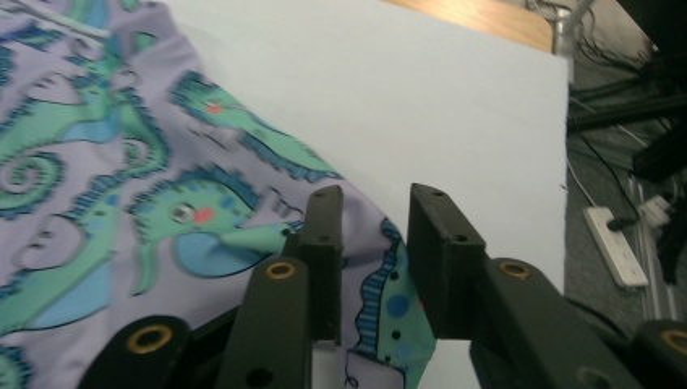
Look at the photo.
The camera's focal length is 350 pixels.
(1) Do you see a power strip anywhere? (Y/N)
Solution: Y.
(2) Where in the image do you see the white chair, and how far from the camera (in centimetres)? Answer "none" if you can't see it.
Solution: none
